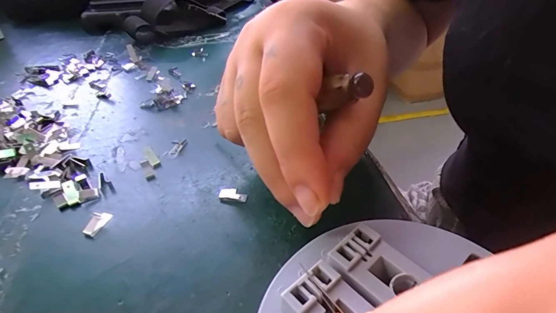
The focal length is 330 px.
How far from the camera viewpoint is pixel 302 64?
0.387ft

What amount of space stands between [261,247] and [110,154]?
12.1cm

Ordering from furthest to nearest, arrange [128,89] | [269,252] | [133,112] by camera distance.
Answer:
[128,89] > [133,112] > [269,252]

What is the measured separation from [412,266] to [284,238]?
0.193 feet

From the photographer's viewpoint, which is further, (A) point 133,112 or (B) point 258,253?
(A) point 133,112

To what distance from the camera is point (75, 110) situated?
25.7 centimetres

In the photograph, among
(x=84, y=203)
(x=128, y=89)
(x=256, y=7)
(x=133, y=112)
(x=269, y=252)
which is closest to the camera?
(x=269, y=252)

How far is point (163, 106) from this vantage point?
0.255 meters

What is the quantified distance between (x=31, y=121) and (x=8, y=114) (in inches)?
1.17

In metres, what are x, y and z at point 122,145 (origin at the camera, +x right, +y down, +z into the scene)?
(-0.102, -0.007, 0.218)

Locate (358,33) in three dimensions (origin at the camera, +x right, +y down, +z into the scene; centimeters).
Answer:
(3.6, -5.5, 14.7)

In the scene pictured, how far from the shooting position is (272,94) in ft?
0.381

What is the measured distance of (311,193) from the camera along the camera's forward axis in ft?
0.381

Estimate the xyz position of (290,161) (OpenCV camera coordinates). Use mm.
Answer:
(4, 2, 115)

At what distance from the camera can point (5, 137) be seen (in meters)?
0.217

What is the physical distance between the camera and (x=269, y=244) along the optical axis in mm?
156

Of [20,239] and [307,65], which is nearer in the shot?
[307,65]

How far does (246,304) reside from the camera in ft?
0.440

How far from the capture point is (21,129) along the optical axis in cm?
22.3

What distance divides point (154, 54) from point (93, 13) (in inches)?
5.03

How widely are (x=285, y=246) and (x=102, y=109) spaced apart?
188 millimetres

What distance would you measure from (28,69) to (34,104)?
0.073 m

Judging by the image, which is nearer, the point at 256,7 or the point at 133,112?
the point at 133,112
